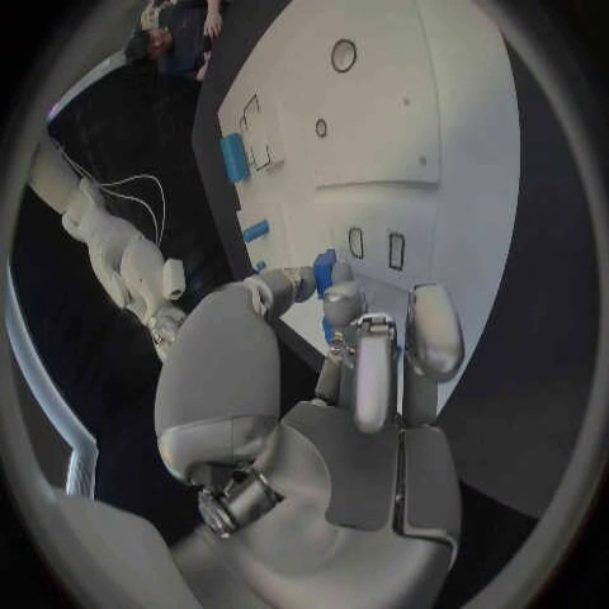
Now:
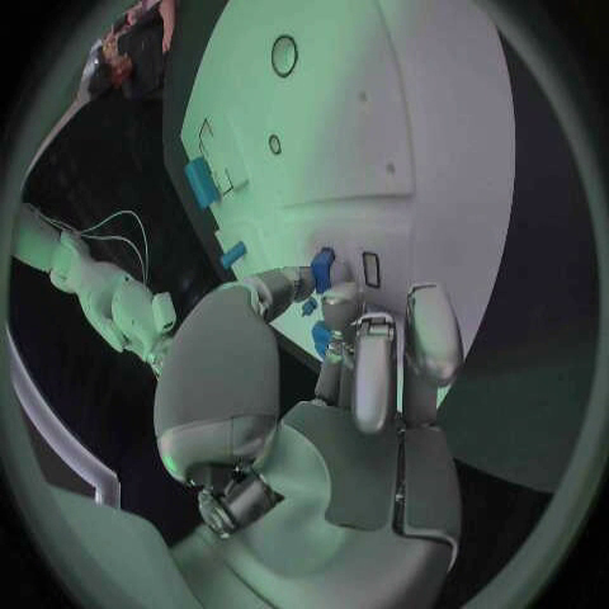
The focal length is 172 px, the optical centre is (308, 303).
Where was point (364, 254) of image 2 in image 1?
[391, 235]
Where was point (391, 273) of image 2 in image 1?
[413, 256]
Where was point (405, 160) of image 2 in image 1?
[434, 156]
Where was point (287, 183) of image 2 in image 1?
[326, 164]
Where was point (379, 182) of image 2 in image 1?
[412, 171]
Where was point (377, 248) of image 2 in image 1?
[403, 231]
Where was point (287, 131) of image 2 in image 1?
[335, 118]
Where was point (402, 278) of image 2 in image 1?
[423, 264]
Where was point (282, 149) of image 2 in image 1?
[327, 132]
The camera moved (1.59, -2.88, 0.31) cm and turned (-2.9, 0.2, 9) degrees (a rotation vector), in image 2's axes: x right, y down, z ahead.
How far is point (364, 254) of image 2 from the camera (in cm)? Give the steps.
Match in image 1: (391, 235)
Lens distortion: too large to triangulate
Depth by eye: about 11.3 cm
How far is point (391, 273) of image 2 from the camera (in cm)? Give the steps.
Match in image 1: (413, 256)
Lens distortion: too large to triangulate
Depth by eye: about 10.5 cm
